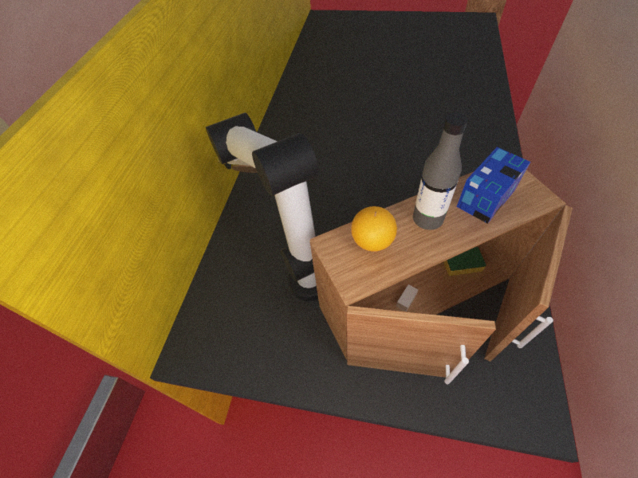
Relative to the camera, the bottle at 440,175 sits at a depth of 0.586 meters.
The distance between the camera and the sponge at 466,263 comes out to 0.953 meters.
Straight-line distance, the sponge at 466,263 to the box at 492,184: 0.351 meters.
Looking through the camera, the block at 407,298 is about 0.914 meters away.
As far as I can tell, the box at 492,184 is 0.651 meters from the camera.
